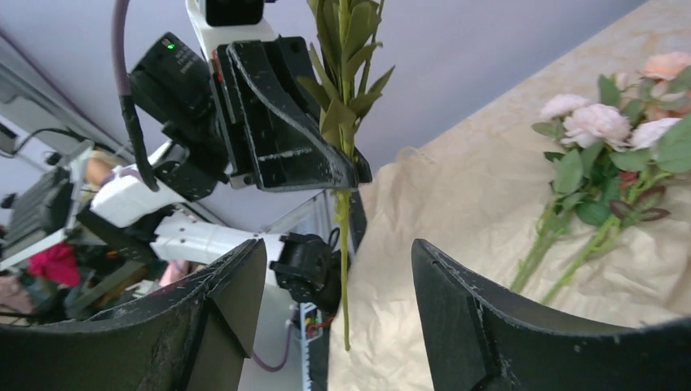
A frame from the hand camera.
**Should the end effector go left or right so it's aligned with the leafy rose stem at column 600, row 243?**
Right

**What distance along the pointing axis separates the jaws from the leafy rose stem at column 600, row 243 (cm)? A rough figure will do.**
14 centimeters

